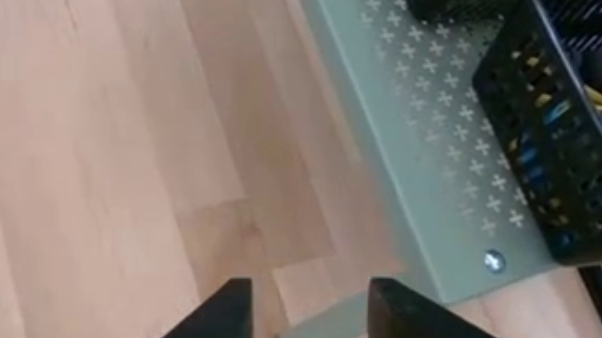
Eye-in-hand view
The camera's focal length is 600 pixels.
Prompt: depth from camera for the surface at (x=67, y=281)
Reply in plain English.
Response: The surface at (x=67, y=281) has a depth from the camera of 30.9 centimetres.

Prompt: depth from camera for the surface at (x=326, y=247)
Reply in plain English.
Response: The surface at (x=326, y=247) has a depth from the camera of 38.2 centimetres.

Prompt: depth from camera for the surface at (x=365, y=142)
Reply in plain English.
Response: The surface at (x=365, y=142) has a depth from the camera of 23.7 centimetres.

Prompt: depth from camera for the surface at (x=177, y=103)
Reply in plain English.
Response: The surface at (x=177, y=103) has a depth from the camera of 38.0 centimetres.

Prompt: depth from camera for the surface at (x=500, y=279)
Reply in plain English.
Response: The surface at (x=500, y=279) has a depth from the camera of 22.9 centimetres.

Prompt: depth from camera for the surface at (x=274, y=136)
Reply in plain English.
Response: The surface at (x=274, y=136) has a depth from the camera of 40.0 centimetres.

